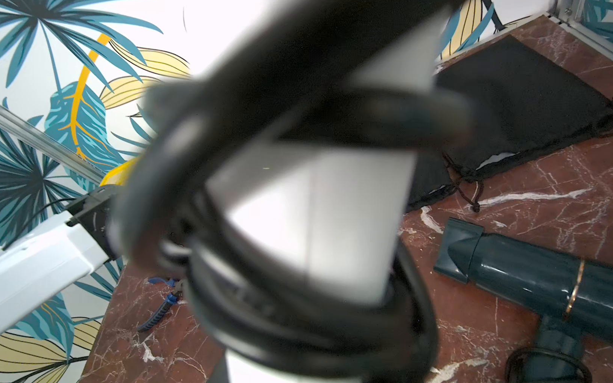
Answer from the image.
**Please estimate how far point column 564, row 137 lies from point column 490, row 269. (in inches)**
About 8.7 inches.

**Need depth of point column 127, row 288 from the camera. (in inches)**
About 25.5 inches.

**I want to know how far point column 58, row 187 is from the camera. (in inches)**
About 26.8 inches.

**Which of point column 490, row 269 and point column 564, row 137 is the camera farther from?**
Point column 564, row 137.

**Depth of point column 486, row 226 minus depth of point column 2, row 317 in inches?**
About 5.9 inches.

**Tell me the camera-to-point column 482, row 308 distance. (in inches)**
About 12.4 inches.

